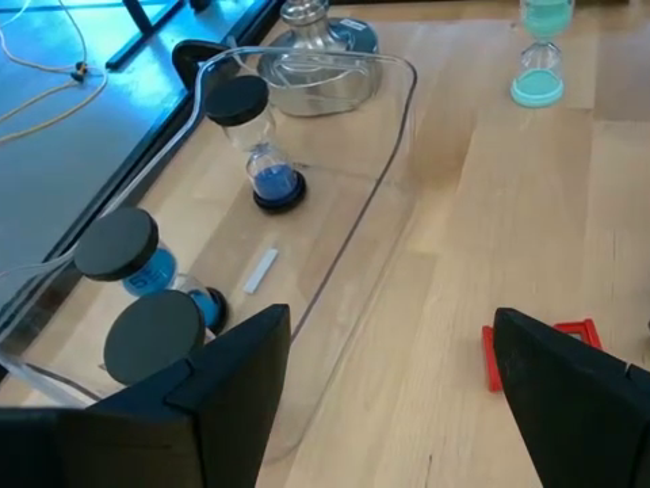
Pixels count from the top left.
* **depth at the spot at pixel x=34, y=95:** 102 inches.
* **camera range to the spot at pixel x=566, y=466:** 3 inches.
* **distance from camera to the spot at pixel x=442, y=224:** 13 inches.
* **the spot at pixel x=480, y=351 vs the spot at pixel x=454, y=248 closest:** The spot at pixel x=480, y=351.
* **the spot at pixel x=538, y=414 observed depth:** 3 inches.
